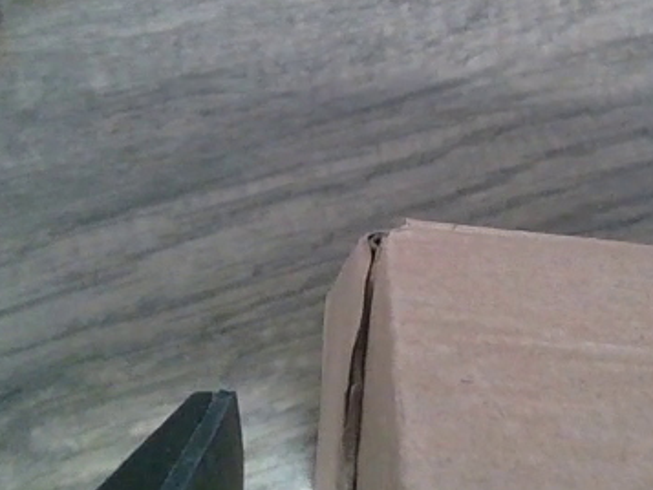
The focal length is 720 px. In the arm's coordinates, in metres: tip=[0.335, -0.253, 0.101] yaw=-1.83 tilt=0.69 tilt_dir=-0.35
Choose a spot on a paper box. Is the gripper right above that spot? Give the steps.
Paper box: at (520, 379)
Where the gripper would land: (352, 431)
Offset right in the image ≈ 0.016 m
Offset up in the image ≈ 0.007 m
Image right, in the arm's axes = (cos(yaw), sin(yaw)) = (cos(-1.83), sin(-1.83)) = (-0.256, -0.967)
Image up, in the arm's axes = (-sin(yaw), cos(yaw)) = (0.967, -0.256)
Move = offset right · image right + offset up · image up = 0.016 · (-0.256, -0.967) + 0.007 · (0.967, -0.256) = (0.003, -0.017) m
New position = tip + move = (0.335, -0.253) + (0.003, -0.017) = (0.338, -0.270) m
Length of the move = √(0.003² + (-0.017)²) = 0.017 m
Lined up (within 0.02 m)? 0.017 < 0.02, so yes
